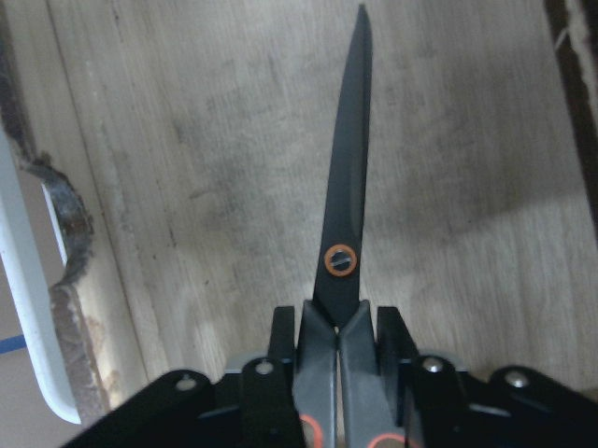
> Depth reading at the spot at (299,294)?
211 mm
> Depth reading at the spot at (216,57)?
204 mm
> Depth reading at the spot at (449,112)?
203 mm
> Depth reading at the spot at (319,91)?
205 mm
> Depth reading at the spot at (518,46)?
199 mm
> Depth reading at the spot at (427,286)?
209 mm
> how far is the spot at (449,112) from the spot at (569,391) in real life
140 mm
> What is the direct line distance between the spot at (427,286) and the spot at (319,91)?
107 mm
